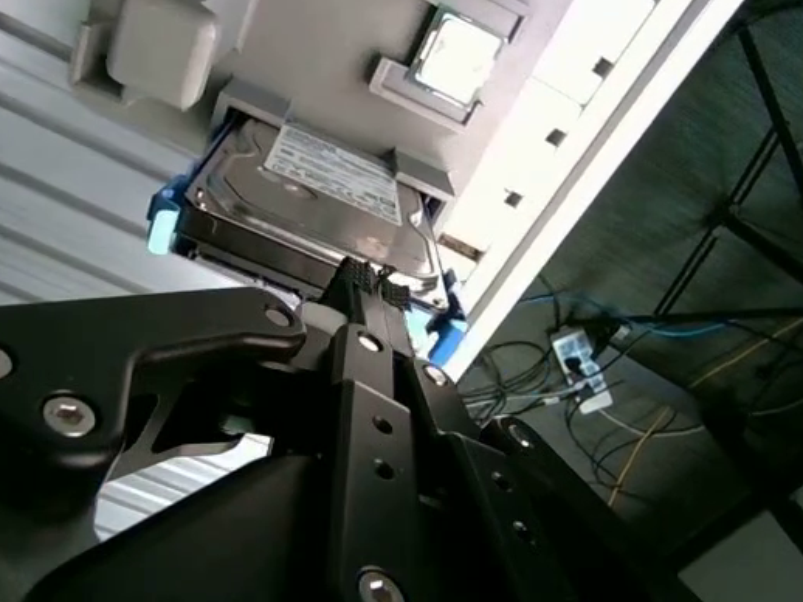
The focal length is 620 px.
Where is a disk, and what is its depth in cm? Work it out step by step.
Pixel: (317, 190)
Opposite edges: (201, 172), (438, 260)
Size in pixels = √((438 − 201)² + (260 − 172)²) = 253 px
Real size ≈ 9.7 cm
Depth = focal length × real size / size in pixels = 620 × 9.7 / 253 = 23.8 cm
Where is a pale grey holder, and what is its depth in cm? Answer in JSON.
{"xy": [161, 42], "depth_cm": 18.5}
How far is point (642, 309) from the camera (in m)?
1.300
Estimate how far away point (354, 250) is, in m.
0.216
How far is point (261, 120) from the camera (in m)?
0.297
